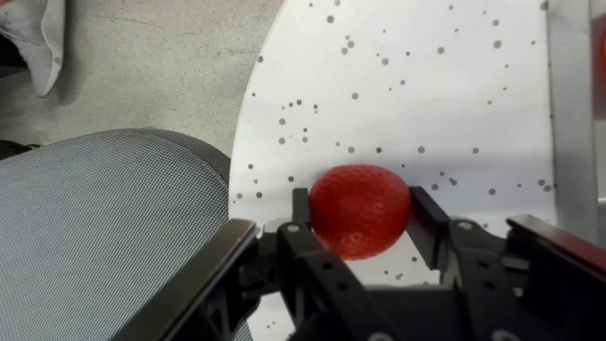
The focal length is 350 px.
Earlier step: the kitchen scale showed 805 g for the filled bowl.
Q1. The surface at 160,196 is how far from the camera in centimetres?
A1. roughly 29.5 cm

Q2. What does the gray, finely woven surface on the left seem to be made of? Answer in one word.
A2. Fabric

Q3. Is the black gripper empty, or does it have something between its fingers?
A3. The gripper has a rounded red object between its fingers.

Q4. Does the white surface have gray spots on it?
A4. Yes, the white surface is dotted with gray spots.

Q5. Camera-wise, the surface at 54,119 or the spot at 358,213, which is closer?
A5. the spot at 358,213

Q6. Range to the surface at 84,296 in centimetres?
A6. roughly 32.5 cm

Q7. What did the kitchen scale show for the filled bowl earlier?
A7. The kitchen scale showed 805 g for the filled bowl.

